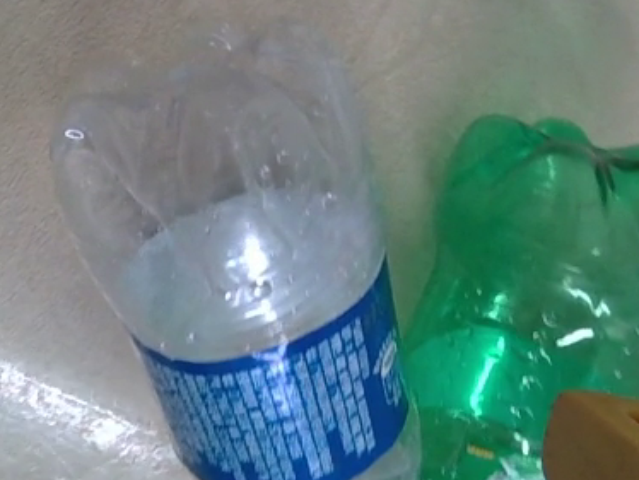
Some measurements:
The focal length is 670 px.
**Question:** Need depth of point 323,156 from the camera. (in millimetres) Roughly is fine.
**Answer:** 111

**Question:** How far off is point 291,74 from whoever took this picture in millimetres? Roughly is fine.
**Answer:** 112

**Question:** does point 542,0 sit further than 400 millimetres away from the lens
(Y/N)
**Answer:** N

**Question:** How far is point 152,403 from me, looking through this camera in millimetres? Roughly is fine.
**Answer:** 181

